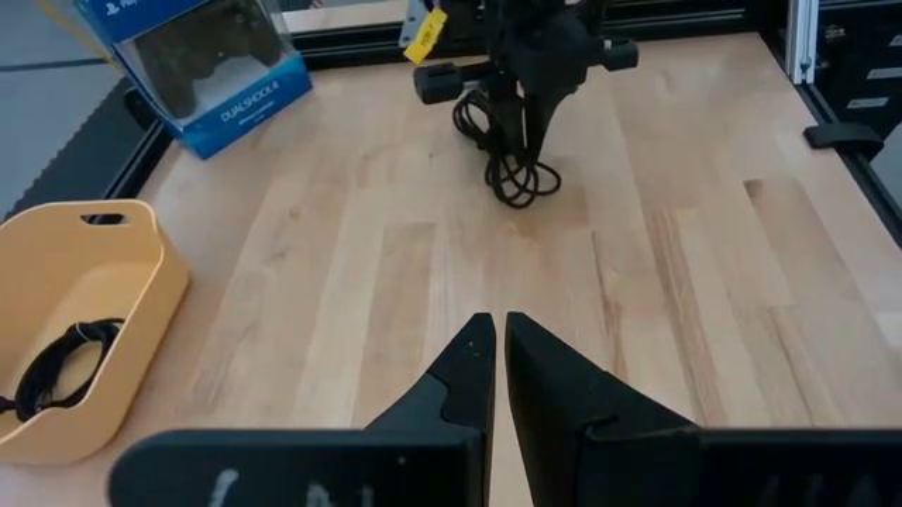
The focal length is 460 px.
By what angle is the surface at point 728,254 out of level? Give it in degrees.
0

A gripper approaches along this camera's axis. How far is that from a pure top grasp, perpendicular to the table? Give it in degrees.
37

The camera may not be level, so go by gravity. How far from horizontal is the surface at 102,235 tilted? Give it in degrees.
76

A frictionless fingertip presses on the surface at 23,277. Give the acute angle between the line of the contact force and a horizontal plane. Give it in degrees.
6

